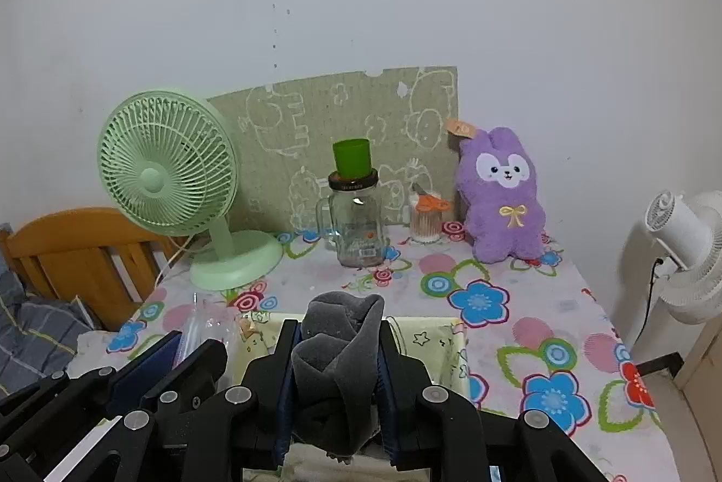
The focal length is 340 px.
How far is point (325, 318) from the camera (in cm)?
10.9
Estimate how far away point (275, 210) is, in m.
0.653
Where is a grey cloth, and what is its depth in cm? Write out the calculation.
Location: (335, 353)
Edges: (293, 371), (377, 375)
Span in pixels = √((377 - 293)² + (375 - 371)²) = 84 px
Actual span ≈ 2.4 cm
Depth = focal length · actual span / span in pixels = 340 · 2.4 / 84 = 9.7 cm
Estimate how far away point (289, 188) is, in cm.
62.6
